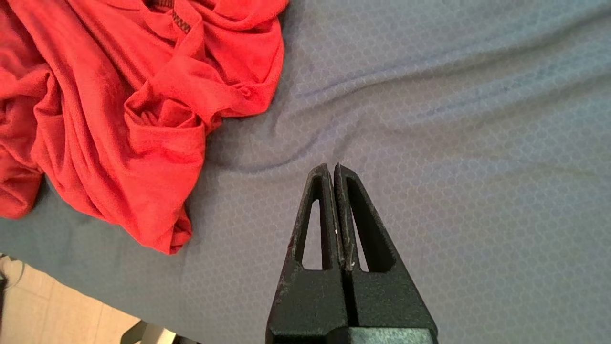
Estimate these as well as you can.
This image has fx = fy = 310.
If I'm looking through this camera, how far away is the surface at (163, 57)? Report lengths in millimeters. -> around 272 millimeters
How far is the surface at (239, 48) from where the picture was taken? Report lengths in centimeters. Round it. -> around 25 centimeters
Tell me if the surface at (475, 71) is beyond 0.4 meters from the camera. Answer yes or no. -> no
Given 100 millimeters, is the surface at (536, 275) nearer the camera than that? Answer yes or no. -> no
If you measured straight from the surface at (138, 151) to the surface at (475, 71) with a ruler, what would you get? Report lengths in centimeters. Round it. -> around 28 centimeters
